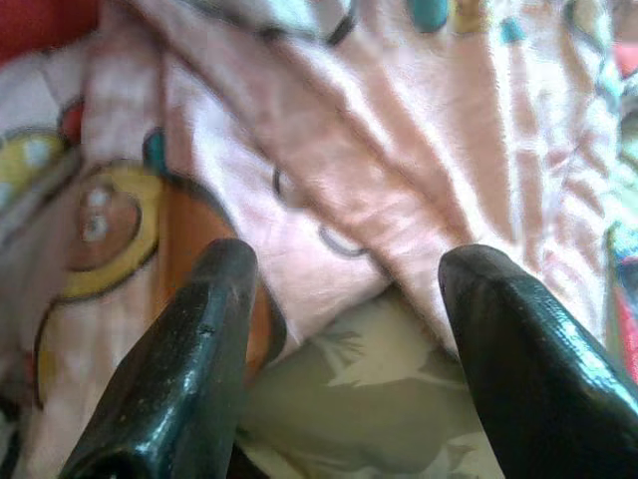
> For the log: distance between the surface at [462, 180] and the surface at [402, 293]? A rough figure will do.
Approximately 8 centimeters.
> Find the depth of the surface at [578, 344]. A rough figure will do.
It's 6 centimeters away.
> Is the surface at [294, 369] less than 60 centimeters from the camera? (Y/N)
Y
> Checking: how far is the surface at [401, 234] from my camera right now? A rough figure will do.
Somewhere near 23 centimeters.
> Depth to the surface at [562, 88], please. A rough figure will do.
32 centimeters from the camera.
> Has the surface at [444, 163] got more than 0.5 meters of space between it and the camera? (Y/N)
N
